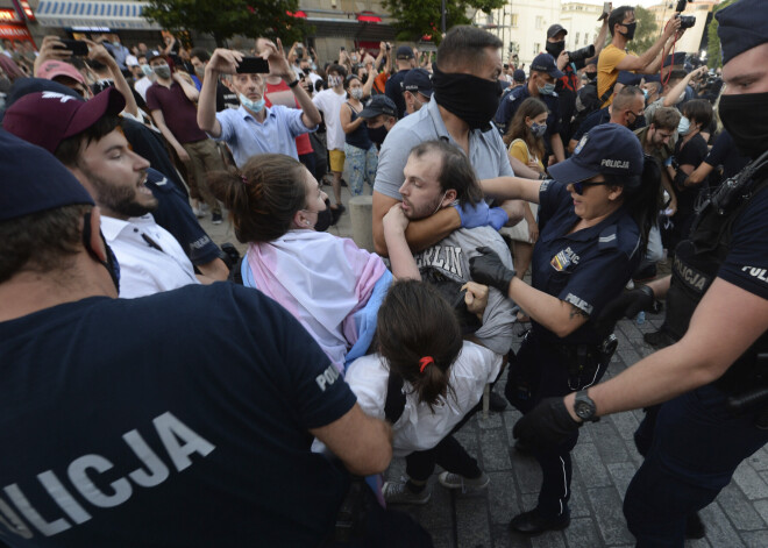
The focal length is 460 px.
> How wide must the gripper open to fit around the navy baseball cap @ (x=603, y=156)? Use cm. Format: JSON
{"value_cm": 17}
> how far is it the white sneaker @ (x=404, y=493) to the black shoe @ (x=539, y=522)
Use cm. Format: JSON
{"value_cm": 43}
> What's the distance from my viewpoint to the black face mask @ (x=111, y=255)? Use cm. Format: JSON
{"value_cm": 88}
